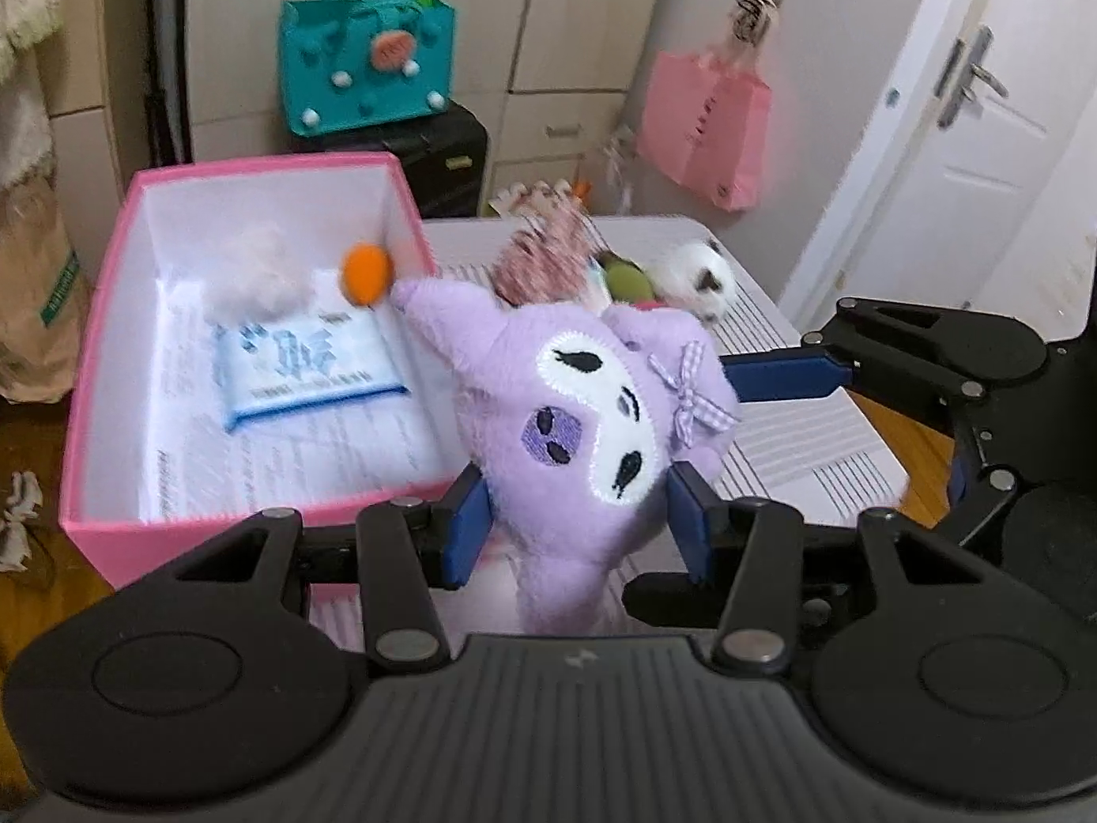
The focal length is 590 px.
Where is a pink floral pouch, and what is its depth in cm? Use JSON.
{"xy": [540, 261], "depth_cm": 47.8}
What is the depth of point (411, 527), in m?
0.106
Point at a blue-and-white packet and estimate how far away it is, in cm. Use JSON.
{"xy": [311, 364], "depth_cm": 36.8}
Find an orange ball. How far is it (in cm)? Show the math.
Pixel: (367, 273)
Endpoints: (364, 307), (369, 243)
Span in the image = sqrt((369 - 364)^2 + (307 - 243)^2) = 64 px
True span: about 5.0 cm
Distance = focal length * true span / span in the image = 590 * 5.0 / 64 = 46.1 cm
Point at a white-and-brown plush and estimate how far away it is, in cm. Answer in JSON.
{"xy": [702, 281], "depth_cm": 48.2}
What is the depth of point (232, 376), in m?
0.338
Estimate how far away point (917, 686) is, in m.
0.045
